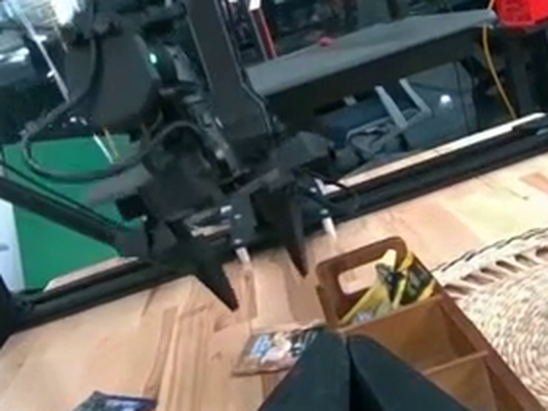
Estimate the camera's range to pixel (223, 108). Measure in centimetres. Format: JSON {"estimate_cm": 47.0}
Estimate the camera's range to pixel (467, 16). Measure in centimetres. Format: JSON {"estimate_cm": 117.8}
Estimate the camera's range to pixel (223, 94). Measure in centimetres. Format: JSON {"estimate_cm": 47.1}
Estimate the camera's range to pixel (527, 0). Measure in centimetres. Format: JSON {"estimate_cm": 231.0}
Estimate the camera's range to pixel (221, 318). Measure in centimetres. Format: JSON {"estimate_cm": 61.1}
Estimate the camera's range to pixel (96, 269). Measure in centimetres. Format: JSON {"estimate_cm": 88.3}
